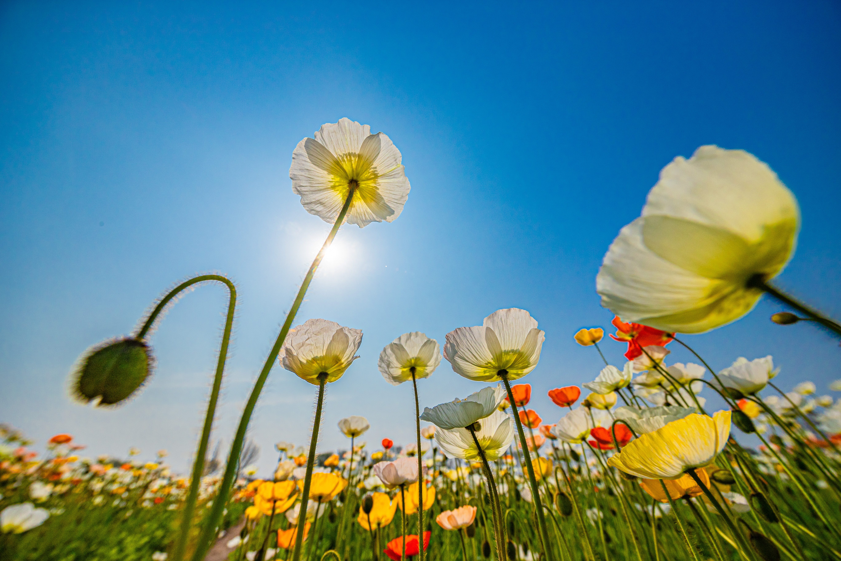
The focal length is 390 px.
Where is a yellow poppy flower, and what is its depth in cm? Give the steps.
Location: (675, 447)
Edge pixels: (608, 464), (729, 427)
Apparent size = √((729 − 608)² + (464 − 427)²) = 127 px
Real size ≈ 6.9 cm
Distance = focal length × real size ÷ apparent size = 390 × 6.9 ÷ 127 = 21.2 cm
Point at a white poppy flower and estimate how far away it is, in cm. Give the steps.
Location: (700, 243)
Edge pixels: (618, 315), (776, 176)
Apparent size = √((776 − 618)² + (315 − 176)²) = 210 px
Real size ≈ 7.5 cm
Distance = focal length × real size ÷ apparent size = 390 × 7.5 ÷ 210 = 13.9 cm
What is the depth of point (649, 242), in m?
0.141
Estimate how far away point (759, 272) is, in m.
0.143
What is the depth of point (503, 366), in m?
0.284
